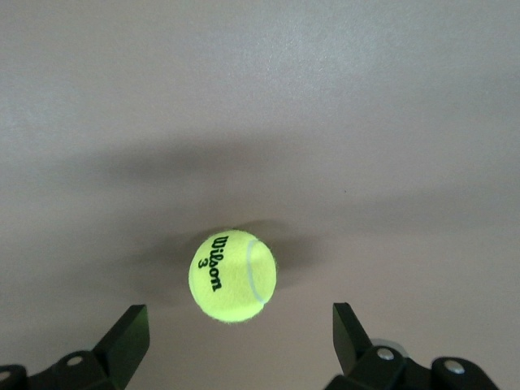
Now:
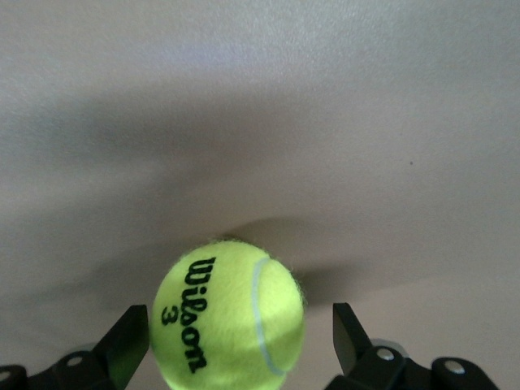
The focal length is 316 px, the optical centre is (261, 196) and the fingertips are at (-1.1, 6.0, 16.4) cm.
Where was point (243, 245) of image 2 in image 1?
[244, 232]
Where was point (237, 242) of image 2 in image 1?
[241, 230]
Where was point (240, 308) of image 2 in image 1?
[240, 260]
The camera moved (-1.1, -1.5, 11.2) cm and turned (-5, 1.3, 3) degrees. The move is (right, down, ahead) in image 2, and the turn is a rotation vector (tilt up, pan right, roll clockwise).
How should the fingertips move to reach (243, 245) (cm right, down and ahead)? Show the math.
Same point in image 1: (244, 232)
Lens distortion: small
Corrected for the turn = (244, 232) rotated by (5, -1.3, -3) degrees = (238, 205)
Parallax in y = 205 - 245 = -40 px
Pixels from centre = 205 - 196 = 9 px
Depth = (focal length * move down - pixels from centre * move ahead) / parallax = (316 * (-1.5) - 9 * 11.2) / (-40) = (-474 - 100.8) / (-40) = -574.8 / (-40) = 14.4 cm
Right of the camera = (x - centre x) * depth / focal length = (243 - 261) * 14.4 / 316 = -0.8 cm
Down from the camera = (y - centre y) * depth / focal length = (245 - 196) * 14.4 / 316 = 2.2 cm
From the fingertips = (right, down, depth) - fingertips = (-0.8, 2.2, 14.4) - (-1.1, 6.0, 16.4) = (0.3, -3.8, -2.0) cm
Between the fingers? no
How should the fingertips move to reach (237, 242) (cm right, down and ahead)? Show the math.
Same point in image 1: (241, 230)
Lens distortion: small
Corrected for the turn = (241, 230) rotated by (5, -1.3, -3) degrees = (235, 204)
Parallax in y = 204 - 242 = -38 px
Pixels from centre = 204 - 196 = 8 px
Depth = (focal length * move down - pixels from centre * move ahead) / parallax = (316 * (-1.5) - 8 * 11.2) / (-38) = (-474 - 89.6) / (-38) = -563.6 / (-38) = 14.8 cm
Right of the camera = (x - centre x) * depth / focal length = (237 - 261) * 14.8 / 316 = -1.1 cm
Down from the camera = (y - centre y) * depth / focal length = (242 - 196) * 14.8 / 316 = 2.2 cm
From the fingertips = (right, down, depth) - fingertips = (-1.1, 2.2, 14.8) - (-1.1, 6.0, 16.4) = (0.0, -3.8, -1.6) cm
Between the fingers? no
